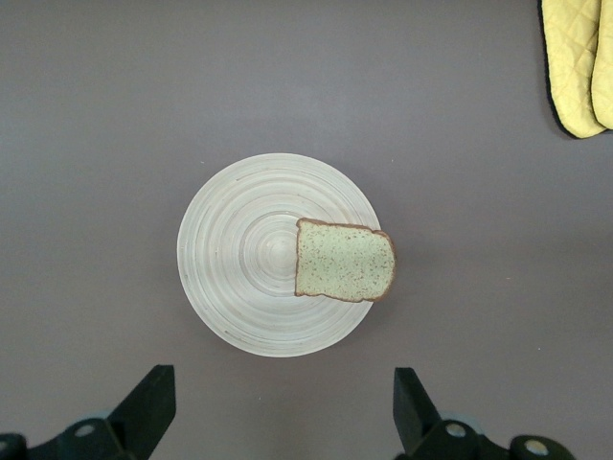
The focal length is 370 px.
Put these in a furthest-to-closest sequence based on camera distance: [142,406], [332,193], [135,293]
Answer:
[135,293]
[332,193]
[142,406]

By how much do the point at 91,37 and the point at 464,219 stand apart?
59.8 centimetres

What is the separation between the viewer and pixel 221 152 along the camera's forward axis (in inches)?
21.53

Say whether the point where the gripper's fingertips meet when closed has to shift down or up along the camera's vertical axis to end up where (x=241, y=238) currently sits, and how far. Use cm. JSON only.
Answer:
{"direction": "up", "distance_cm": 5.6}

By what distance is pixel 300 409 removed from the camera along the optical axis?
1.990 feet

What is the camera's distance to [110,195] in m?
0.554

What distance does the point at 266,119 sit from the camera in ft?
1.766

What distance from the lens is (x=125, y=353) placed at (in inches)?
23.25

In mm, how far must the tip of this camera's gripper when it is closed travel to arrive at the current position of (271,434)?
526

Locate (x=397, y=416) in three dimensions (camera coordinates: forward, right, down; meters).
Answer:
(0.140, 0.034, 0.069)

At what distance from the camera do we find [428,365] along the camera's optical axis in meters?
0.594

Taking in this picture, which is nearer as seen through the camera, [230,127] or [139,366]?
[230,127]

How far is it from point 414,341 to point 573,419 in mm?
300

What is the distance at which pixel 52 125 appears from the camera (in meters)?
0.537

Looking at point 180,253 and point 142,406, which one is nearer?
point 142,406

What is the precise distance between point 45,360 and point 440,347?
0.631 m

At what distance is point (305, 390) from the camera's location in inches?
23.70

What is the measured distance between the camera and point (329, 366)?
1.957ft

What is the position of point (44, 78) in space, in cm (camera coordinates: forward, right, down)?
(52.7, -37.9, -22.3)

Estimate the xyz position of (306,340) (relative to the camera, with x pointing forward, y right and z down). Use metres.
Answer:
(0.561, -0.005, 0.161)

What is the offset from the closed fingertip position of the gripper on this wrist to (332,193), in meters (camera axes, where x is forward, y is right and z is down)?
(0.365, 0.044, -0.121)

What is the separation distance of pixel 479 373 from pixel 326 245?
33.1 cm

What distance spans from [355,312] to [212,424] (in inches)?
12.12

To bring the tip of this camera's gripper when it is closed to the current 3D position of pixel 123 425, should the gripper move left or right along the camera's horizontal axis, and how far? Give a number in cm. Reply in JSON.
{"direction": "left", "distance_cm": 4.7}

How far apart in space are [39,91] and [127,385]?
1.526ft

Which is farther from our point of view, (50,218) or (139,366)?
(139,366)

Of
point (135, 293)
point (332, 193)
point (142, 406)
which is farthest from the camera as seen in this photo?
point (135, 293)
